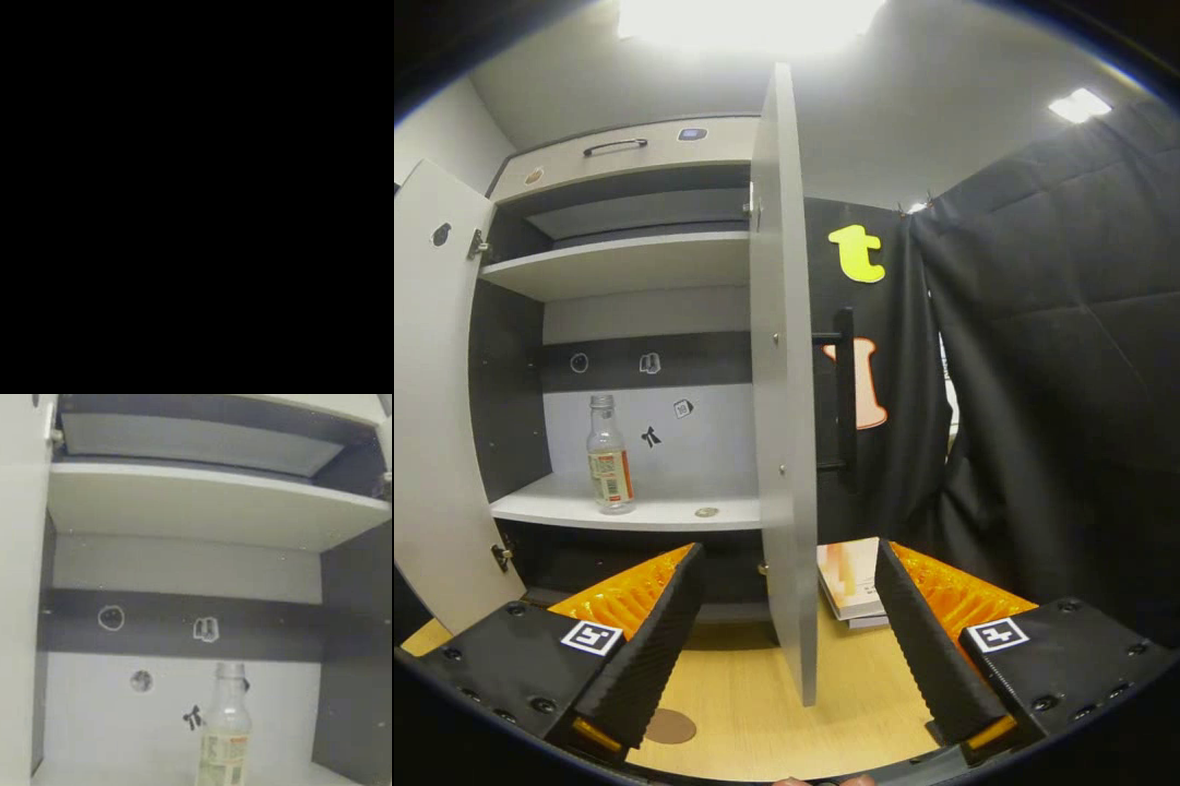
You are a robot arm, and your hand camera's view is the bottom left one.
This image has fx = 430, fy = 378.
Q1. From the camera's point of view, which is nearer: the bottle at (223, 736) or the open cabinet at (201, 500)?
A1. The bottle.

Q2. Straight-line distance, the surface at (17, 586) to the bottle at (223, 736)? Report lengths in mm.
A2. Roughly 324 millimetres.

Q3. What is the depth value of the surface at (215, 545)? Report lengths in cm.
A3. Roughly 80 centimetres.

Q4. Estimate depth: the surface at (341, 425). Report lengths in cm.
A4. Roughly 63 centimetres.

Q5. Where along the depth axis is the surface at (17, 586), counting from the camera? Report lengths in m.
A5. Roughly 0.34 metres.

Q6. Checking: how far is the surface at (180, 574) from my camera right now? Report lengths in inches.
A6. Roughly 30 inches.

